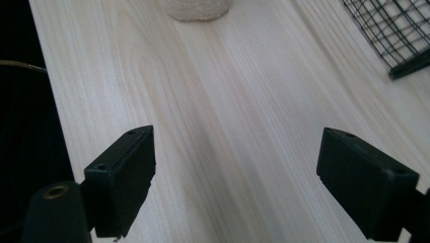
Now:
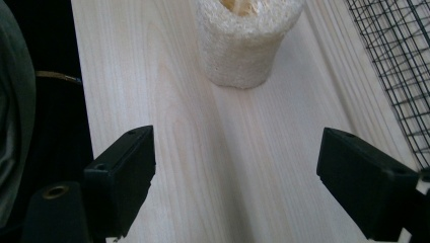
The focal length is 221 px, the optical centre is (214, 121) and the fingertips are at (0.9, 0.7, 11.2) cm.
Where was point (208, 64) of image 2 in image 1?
[167, 0]
